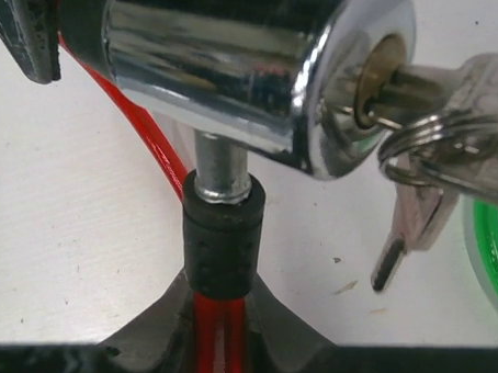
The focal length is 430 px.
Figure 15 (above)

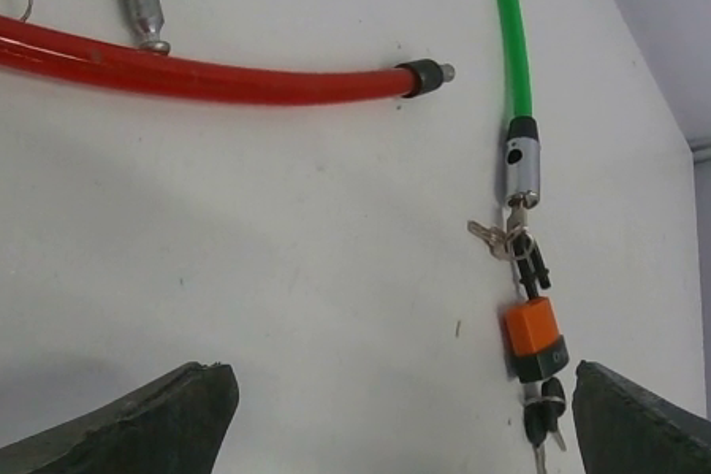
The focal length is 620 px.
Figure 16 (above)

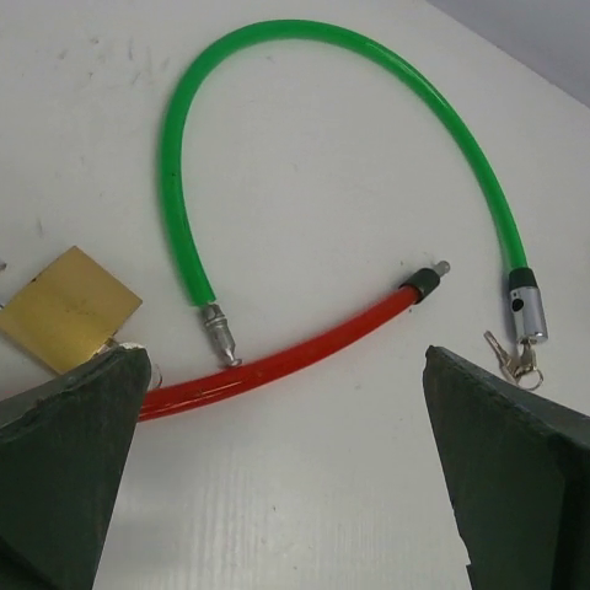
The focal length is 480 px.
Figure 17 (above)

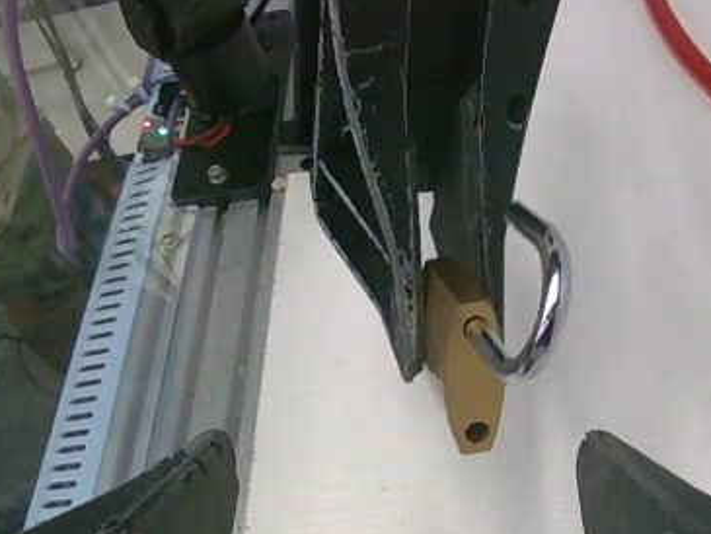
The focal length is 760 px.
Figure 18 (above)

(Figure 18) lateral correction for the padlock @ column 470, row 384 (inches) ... 0.6 right
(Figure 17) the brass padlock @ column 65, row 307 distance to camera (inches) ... 7.8
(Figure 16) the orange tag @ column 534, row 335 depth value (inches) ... 13.7
